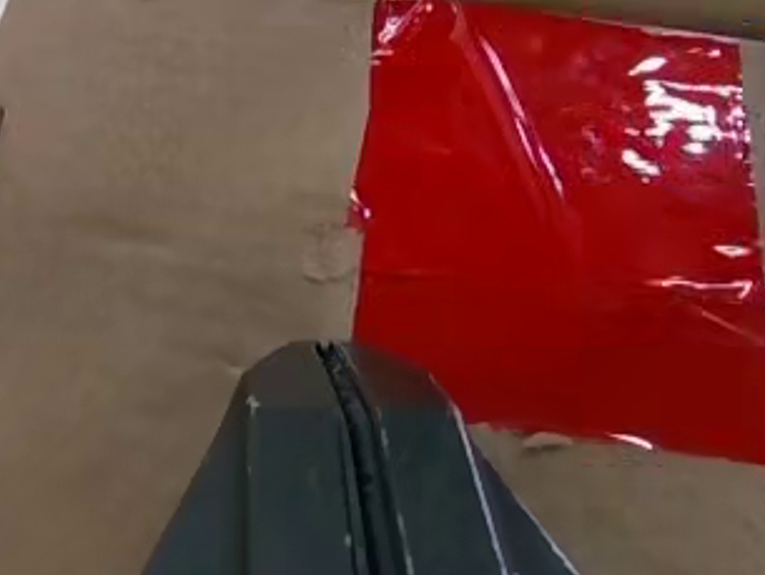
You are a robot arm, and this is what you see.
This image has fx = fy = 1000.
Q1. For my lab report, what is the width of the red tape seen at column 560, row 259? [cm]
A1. 4.7 centimetres

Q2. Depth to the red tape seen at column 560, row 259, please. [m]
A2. 0.110 metres

